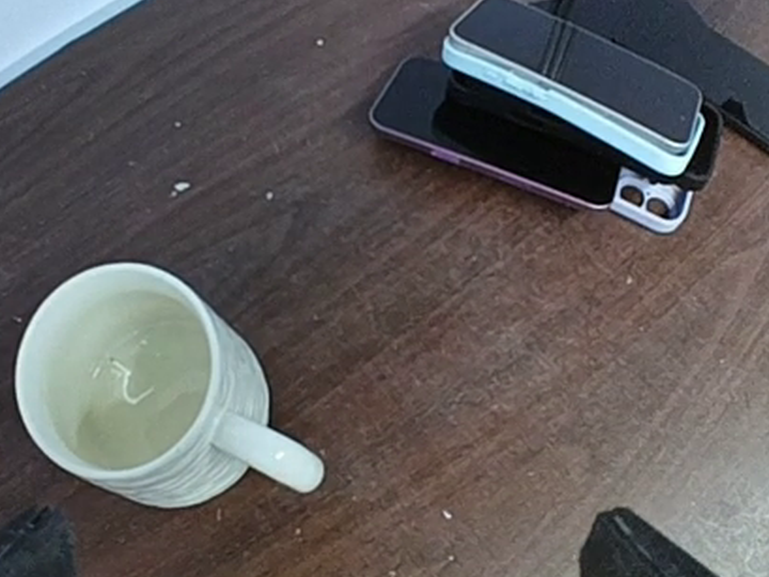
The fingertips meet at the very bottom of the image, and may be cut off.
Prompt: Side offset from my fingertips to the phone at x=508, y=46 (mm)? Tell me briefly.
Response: From here, 99 millimetres to the right.

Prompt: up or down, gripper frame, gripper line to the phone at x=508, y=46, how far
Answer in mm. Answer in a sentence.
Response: Offset is 41 millimetres up.

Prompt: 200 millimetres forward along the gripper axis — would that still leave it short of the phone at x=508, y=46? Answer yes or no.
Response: Yes

